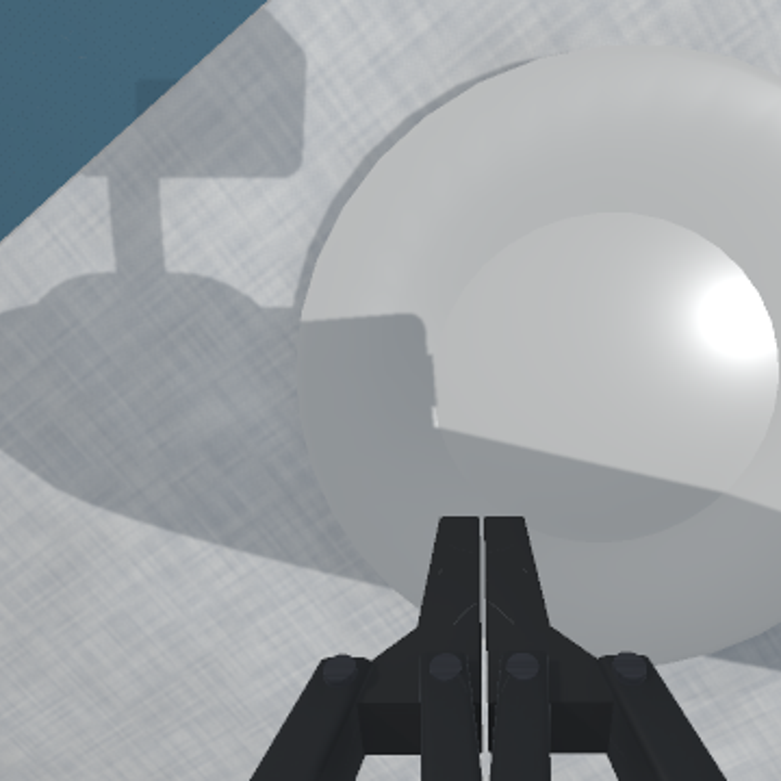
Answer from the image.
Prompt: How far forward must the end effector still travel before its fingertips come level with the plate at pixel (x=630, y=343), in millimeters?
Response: 96 millimetres

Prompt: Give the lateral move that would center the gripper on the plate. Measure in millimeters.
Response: right: 53 millimetres

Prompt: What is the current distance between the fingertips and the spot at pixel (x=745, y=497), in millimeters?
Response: 137 millimetres

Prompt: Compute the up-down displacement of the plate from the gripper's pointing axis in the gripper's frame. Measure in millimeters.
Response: up: 10 millimetres

